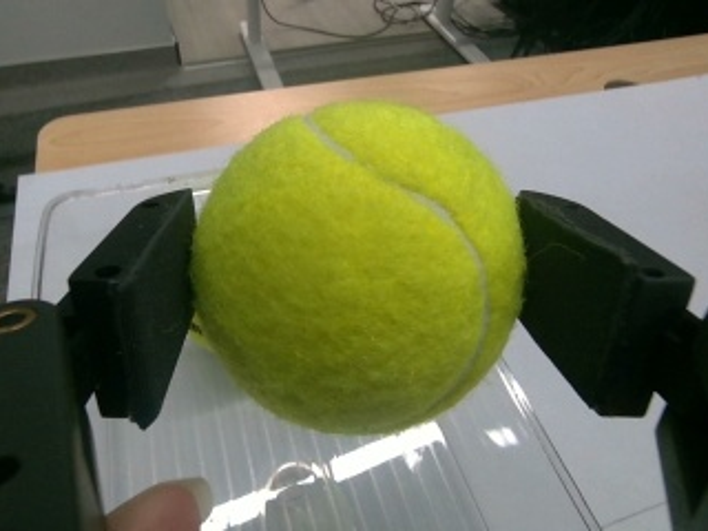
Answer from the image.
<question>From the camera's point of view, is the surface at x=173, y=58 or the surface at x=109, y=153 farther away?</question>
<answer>The surface at x=173, y=58.</answer>
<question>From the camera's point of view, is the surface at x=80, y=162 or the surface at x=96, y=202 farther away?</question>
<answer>The surface at x=80, y=162.</answer>
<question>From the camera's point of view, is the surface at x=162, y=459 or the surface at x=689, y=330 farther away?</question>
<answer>The surface at x=162, y=459.</answer>
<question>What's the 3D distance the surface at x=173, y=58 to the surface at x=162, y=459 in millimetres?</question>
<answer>1692 mm.</answer>
